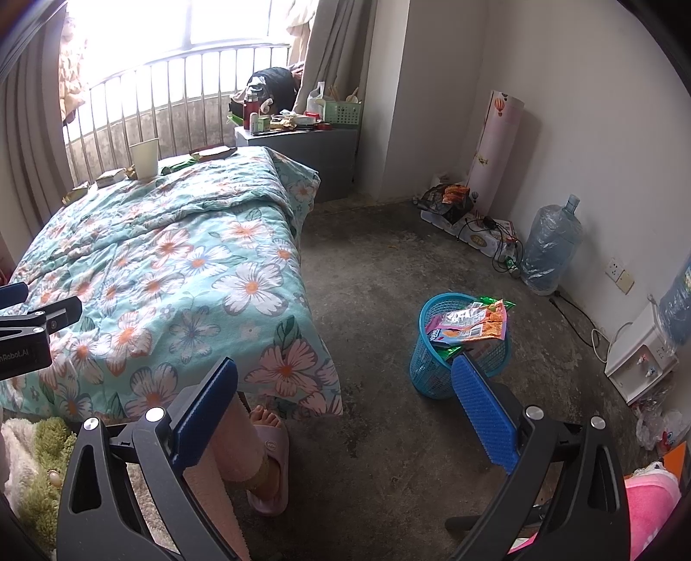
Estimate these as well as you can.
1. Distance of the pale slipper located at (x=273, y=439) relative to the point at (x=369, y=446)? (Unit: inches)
9.4 inches
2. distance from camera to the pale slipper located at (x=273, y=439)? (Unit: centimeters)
50.2 centimeters
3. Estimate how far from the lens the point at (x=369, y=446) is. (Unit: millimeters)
574 millimeters
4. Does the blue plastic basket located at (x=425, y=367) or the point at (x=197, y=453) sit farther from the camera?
the blue plastic basket located at (x=425, y=367)
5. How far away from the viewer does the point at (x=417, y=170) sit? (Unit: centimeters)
141.8 centimeters
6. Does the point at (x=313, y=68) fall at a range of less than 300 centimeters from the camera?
yes
